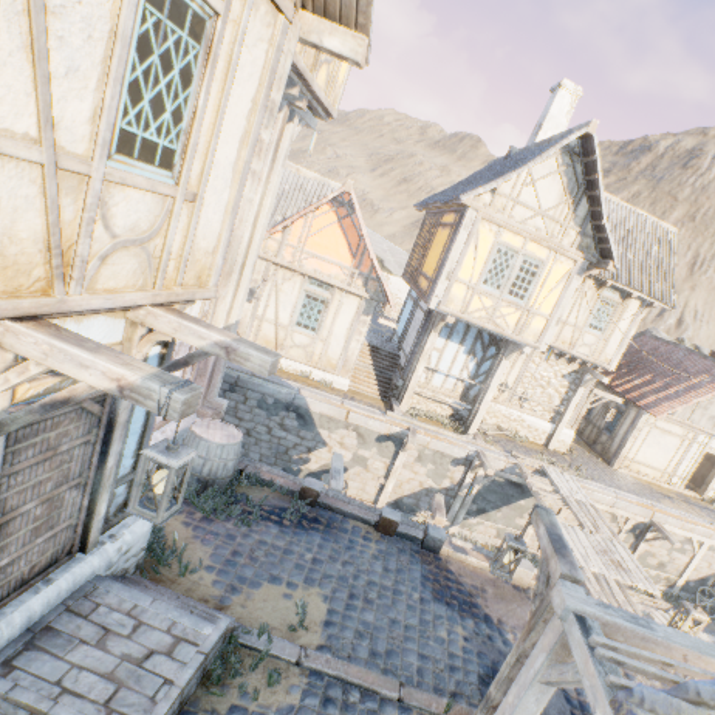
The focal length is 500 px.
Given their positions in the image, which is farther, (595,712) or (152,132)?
(152,132)

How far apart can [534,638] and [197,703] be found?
3812 millimetres

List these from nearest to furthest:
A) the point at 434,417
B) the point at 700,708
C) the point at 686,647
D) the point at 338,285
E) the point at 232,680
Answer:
the point at 700,708 → the point at 686,647 → the point at 232,680 → the point at 338,285 → the point at 434,417

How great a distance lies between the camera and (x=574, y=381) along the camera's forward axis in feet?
64.5

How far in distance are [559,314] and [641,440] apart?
366 inches

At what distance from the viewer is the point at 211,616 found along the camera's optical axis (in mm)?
5959

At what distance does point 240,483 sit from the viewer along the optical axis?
9.80 meters

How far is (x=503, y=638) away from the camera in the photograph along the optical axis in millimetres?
7880

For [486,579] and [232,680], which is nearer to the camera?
[232,680]

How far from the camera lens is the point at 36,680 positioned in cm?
446

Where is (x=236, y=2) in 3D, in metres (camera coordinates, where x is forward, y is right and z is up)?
(4.53, -0.96, 2.88)

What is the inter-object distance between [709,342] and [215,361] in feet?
214

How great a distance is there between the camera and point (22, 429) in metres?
4.23

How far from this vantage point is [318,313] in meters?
17.1

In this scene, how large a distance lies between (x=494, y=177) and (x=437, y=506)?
413 inches

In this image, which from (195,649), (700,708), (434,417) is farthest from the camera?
(434,417)

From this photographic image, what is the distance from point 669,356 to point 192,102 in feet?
81.1

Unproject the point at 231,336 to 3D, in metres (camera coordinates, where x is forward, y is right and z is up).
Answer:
(4.95, -1.18, 0.17)

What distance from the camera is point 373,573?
8476 millimetres

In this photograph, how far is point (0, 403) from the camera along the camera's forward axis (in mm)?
3820

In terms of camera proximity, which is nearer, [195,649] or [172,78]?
[172,78]

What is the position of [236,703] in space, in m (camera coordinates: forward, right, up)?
(5.49, -1.39, -3.99)

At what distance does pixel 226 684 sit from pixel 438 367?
44.0 ft
